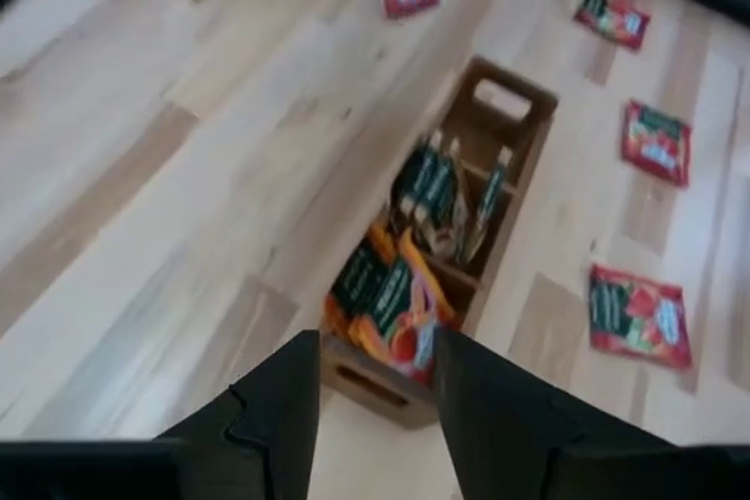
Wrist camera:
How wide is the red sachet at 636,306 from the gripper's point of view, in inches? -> 2.9 in
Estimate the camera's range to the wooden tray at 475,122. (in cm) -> 36.9 cm
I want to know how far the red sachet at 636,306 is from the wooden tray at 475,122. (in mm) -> 180 mm
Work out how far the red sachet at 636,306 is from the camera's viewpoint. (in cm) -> 34.3 cm
